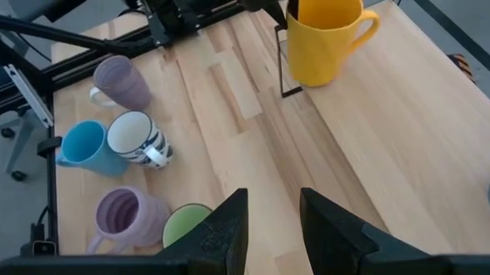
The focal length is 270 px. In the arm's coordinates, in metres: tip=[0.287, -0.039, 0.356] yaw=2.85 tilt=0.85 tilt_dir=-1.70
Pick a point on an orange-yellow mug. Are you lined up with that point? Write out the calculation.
Orange-yellow mug: at (321, 42)
Where the gripper would land if lowered straight down: (300, 266)
Offset right in the image ≈ 0.047 m
Offset up in the image ≈ 0.217 m
Image right, in the arm's axes = (cos(yaw), sin(yaw)) = (cos(2.85), sin(2.85)) = (-0.958, 0.287)
Image up, in the arm's axes = (-sin(yaw), cos(yaw)) = (-0.287, -0.958)
Move = offset right · image right + offset up · image up = 0.047 · (-0.958, 0.287) + 0.217 · (-0.287, -0.958) = (-0.107, -0.194) m
Goal = tip + move = (0.287, -0.039) + (-0.107, -0.194) = (0.180, -0.233) m
Distance to move = √((-0.107)² + (-0.194)²) = 0.222 m
Lined up (within 0.02 m)? 0.222 ≥ 0.02, so no
